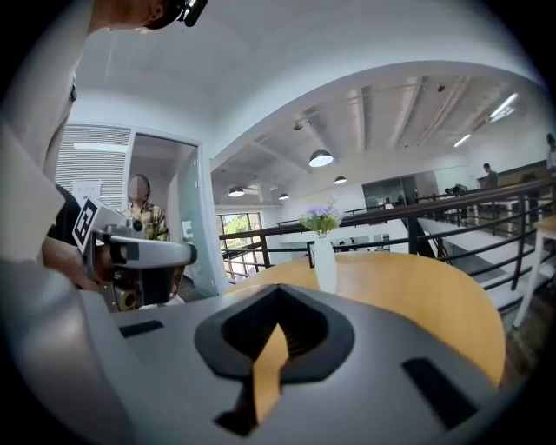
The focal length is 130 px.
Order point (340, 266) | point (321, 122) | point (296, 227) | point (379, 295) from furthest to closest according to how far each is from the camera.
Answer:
point (321, 122) > point (296, 227) > point (340, 266) > point (379, 295)

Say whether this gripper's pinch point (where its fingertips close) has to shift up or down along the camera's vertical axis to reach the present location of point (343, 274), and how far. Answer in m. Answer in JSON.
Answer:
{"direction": "down", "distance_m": 0.180}

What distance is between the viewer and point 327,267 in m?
0.376

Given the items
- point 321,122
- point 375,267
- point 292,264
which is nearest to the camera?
point 375,267

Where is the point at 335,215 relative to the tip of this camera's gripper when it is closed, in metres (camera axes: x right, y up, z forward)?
(0.167, 0.072, 0.243)

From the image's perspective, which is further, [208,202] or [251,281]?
[208,202]

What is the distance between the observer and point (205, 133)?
1595mm

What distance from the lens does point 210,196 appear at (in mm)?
1601

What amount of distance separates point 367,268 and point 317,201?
579.2cm

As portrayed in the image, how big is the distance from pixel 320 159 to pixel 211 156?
75.59 inches

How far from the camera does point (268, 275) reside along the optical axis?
69.2 cm

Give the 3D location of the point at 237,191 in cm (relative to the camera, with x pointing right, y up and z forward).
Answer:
(-127.9, 94.6, 392.4)

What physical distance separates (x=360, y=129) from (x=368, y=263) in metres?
4.658

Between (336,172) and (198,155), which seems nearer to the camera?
(198,155)

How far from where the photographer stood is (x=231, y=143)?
143.7 cm

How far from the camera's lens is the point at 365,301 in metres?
0.313

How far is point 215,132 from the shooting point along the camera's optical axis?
1.666 metres

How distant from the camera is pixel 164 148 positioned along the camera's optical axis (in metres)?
1.229

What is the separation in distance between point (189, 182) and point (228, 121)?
100.0 centimetres

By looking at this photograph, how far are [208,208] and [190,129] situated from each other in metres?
1.186

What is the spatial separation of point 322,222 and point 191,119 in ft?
7.583

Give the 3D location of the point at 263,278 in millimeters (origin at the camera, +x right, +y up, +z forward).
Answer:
(-79, -299, 658)

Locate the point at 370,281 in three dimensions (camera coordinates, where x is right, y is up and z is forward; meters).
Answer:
(0.343, -0.222, 0.407)

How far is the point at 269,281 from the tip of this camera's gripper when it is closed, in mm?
559

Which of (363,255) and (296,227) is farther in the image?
(296,227)

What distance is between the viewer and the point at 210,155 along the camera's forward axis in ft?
5.442

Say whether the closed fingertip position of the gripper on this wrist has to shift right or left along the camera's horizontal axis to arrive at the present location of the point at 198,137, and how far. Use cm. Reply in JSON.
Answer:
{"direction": "left", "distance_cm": 114.1}
